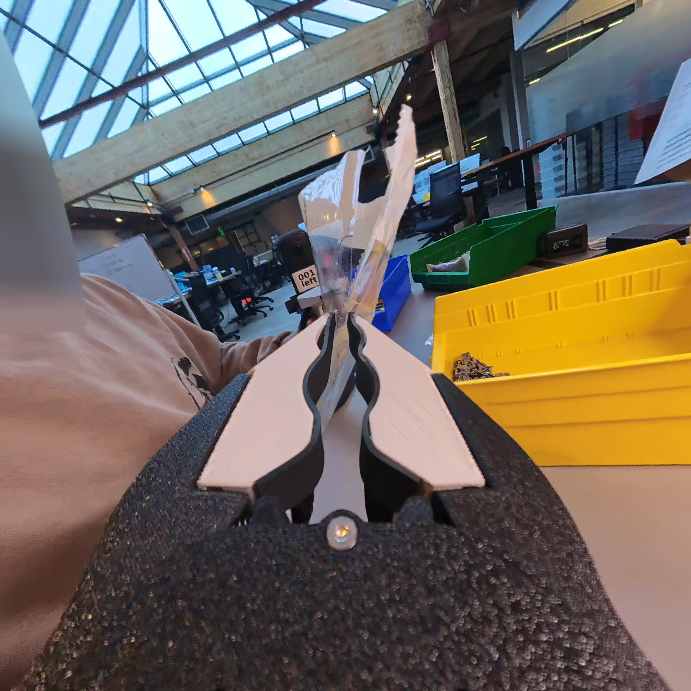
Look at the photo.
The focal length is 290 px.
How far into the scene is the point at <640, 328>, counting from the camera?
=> About 33.5 cm.
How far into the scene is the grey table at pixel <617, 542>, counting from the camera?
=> About 18.3 cm.
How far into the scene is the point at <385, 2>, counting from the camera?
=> About 475.4 cm.
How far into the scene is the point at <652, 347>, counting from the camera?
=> About 31.5 cm.
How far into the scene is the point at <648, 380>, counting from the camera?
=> About 17.7 cm.
